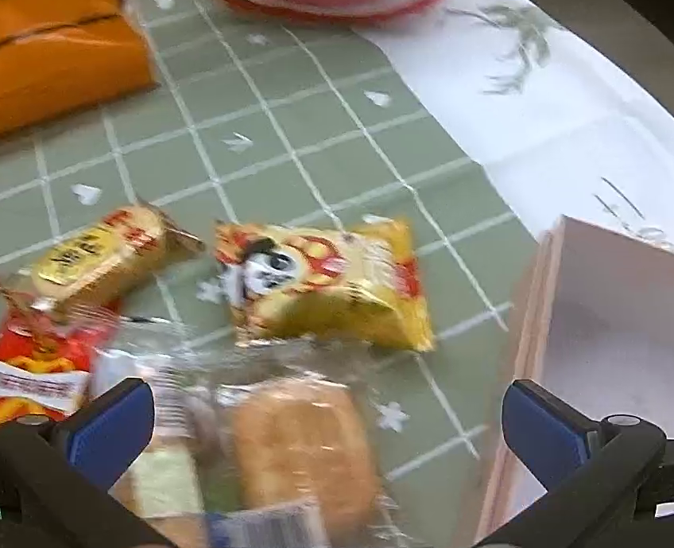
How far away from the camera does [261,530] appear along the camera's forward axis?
0.706ft

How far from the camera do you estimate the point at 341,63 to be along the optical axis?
0.403 meters

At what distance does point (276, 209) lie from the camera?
0.335 m

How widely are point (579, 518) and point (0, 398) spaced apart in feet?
0.841

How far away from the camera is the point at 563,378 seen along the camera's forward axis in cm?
28.4

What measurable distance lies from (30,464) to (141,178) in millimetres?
293

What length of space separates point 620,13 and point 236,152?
2.095 meters

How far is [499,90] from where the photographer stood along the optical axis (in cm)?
39.8

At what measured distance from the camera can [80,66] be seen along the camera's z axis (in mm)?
344

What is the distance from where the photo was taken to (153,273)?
1.005 feet

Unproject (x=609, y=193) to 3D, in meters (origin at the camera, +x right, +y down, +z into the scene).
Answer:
(0.174, -0.050, 0.350)

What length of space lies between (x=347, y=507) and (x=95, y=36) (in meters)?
0.318

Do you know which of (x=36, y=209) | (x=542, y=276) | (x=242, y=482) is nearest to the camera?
(x=242, y=482)

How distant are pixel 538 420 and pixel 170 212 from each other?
0.263 metres

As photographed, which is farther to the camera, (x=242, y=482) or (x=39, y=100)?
(x=39, y=100)

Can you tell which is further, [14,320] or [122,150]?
[122,150]

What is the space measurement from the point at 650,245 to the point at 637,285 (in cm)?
2.8

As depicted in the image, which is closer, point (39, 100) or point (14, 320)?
point (14, 320)

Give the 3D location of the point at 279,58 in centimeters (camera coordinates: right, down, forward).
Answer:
(-4.1, -15.3, 40.4)

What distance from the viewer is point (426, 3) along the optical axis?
41.2 cm

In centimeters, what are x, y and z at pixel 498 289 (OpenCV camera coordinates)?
(8.7, 0.9, 31.3)

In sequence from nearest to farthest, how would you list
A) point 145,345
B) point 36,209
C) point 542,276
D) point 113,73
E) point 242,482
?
point 242,482
point 542,276
point 145,345
point 36,209
point 113,73

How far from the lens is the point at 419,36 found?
1.398 feet
